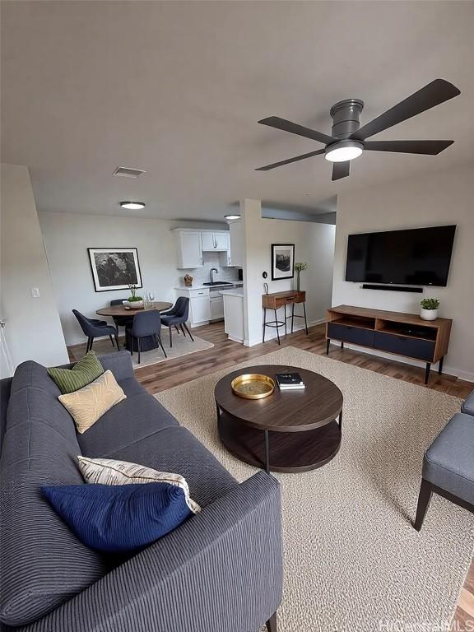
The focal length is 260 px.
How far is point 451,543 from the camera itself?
1389 mm

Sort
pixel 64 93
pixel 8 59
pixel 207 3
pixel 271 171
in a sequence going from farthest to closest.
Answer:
pixel 271 171, pixel 64 93, pixel 8 59, pixel 207 3

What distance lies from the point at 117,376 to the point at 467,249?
12.9ft

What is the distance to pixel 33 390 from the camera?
153 centimetres

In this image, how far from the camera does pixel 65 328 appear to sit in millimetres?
4840

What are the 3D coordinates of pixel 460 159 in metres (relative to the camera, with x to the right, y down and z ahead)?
(2.25, -1.58, 2.64)

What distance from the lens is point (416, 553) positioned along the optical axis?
4.43 ft

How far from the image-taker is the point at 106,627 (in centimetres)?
61

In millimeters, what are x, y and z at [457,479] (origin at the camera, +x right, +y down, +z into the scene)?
(1079, 798, 1279)

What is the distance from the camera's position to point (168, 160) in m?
2.40

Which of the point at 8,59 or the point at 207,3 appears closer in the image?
the point at 207,3

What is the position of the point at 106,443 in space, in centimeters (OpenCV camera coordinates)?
(-78, 76, 157)

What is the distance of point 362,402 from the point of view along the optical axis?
2666mm

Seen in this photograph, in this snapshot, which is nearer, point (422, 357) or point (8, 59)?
point (8, 59)

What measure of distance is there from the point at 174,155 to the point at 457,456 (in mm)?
2871

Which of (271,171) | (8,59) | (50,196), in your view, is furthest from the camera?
(50,196)

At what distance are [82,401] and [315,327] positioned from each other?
15.0 ft

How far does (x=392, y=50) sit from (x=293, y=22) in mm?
519

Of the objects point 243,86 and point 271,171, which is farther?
point 271,171

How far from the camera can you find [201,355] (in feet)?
13.8

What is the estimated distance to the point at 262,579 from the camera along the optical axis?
945mm

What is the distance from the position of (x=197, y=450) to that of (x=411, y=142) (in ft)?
6.98

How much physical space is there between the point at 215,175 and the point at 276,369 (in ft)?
7.19
